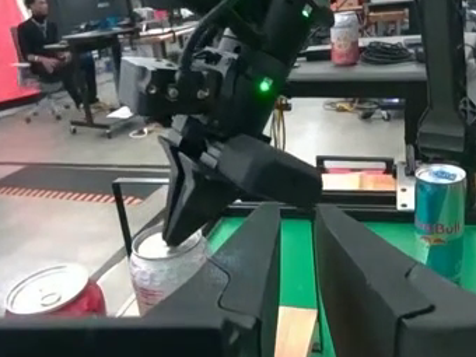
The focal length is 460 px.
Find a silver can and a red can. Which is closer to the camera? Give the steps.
Silver can: pixel (165, 265), depth ~ 36.9 cm
Red can: pixel (58, 291), depth ~ 30.3 cm
Comparison: 30.3 < 36.9
Answer: red can
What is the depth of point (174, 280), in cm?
37.3
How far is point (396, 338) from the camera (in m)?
0.060
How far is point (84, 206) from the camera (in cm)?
283.1
